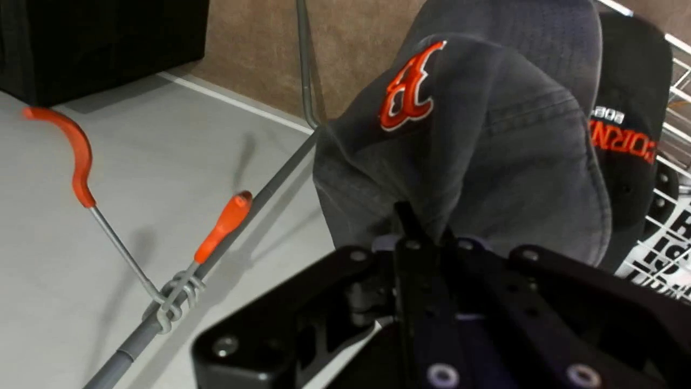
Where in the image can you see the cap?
(469, 146)

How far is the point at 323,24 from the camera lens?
142.4cm

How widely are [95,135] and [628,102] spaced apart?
126.3 centimetres

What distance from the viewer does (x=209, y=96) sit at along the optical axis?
5.074 ft

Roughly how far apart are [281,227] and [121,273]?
0.39 meters

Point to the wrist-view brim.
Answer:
(529, 38)

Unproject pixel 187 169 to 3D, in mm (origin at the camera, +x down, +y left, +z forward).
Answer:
(-73, 463, 1142)

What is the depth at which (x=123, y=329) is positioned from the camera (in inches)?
28.27

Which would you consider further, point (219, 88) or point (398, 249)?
point (219, 88)

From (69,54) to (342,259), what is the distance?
4.035 ft

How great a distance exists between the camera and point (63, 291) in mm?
741

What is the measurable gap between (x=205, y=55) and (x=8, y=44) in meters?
0.70

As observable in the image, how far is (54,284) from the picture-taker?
0.75 m

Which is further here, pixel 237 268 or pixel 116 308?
pixel 237 268

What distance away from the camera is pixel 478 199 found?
0.486ft

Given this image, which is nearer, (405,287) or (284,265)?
(405,287)

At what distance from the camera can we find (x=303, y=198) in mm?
1194

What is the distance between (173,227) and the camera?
94.8cm

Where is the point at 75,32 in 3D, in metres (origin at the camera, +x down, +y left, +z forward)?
(-0.420, 0.703, 1.021)
